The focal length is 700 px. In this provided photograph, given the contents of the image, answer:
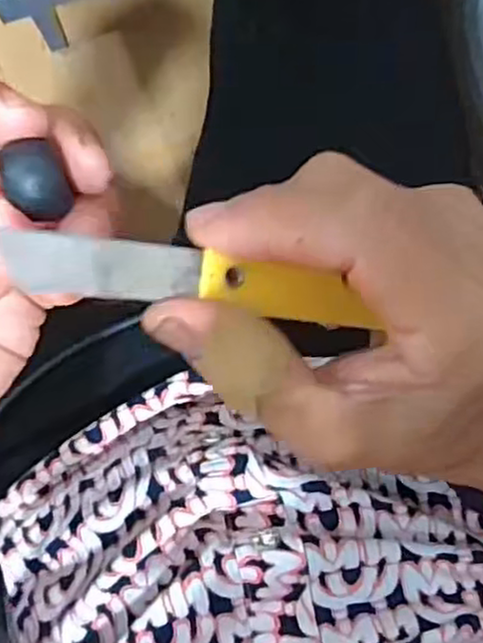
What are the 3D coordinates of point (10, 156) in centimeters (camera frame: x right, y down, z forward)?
(-4.8, -3.4, 16.0)

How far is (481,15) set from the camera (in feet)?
1.600

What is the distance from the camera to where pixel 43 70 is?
0.805 metres

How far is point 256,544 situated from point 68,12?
0.666m

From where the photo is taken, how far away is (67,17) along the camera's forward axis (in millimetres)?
785

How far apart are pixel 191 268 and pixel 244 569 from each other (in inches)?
6.33

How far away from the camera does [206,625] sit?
28.3 centimetres

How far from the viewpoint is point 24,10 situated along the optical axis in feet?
2.403

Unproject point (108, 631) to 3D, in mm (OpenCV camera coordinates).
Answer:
(-57, 136, 307)

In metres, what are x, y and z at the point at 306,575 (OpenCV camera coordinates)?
(0.028, 0.108, 0.287)

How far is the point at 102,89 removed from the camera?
818 millimetres

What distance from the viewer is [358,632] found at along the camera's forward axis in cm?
27.5

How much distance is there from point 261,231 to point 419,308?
0.038 m

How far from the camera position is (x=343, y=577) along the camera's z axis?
294 mm

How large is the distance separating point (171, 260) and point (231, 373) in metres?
0.030

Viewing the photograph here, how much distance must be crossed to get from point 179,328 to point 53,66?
716 mm

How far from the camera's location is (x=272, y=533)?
29.0 cm
